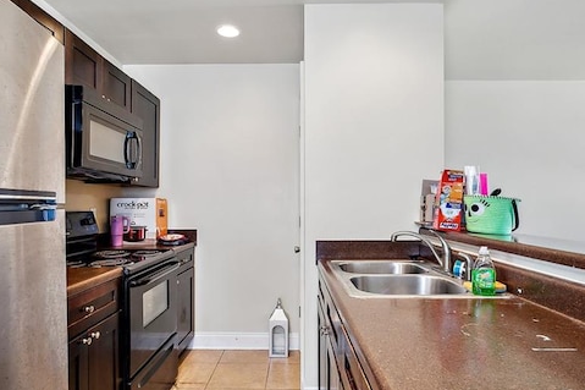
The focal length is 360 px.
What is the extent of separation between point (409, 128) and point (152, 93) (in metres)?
2.14

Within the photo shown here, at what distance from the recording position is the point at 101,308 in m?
1.62

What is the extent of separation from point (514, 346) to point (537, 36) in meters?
2.81

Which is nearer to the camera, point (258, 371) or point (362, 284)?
point (362, 284)

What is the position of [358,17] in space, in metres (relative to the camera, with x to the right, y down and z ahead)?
(0.40, -1.08, 2.20)

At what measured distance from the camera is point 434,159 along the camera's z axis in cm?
219

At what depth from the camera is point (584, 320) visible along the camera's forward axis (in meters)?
0.98

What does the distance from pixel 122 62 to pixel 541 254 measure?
3294 millimetres

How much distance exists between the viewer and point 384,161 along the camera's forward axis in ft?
7.19

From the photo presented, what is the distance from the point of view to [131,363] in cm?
182

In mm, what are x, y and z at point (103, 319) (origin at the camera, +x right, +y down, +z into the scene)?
(-862, 567, 1629)

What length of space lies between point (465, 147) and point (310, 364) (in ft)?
8.49

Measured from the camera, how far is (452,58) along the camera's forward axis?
3.08 m

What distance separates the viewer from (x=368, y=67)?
2.20 meters

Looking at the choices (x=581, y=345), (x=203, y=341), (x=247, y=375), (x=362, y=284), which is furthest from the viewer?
(x=203, y=341)

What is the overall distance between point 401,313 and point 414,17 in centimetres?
185

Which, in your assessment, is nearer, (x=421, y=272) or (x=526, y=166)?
(x=421, y=272)

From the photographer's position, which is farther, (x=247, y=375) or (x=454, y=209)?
(x=247, y=375)

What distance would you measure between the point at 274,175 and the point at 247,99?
0.71 meters

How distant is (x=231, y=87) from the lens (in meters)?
3.19

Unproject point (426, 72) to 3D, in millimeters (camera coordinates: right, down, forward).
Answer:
(814, -740, 2188)

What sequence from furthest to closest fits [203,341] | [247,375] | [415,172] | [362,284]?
[203,341] > [247,375] > [415,172] > [362,284]

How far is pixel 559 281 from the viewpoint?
43.1 inches
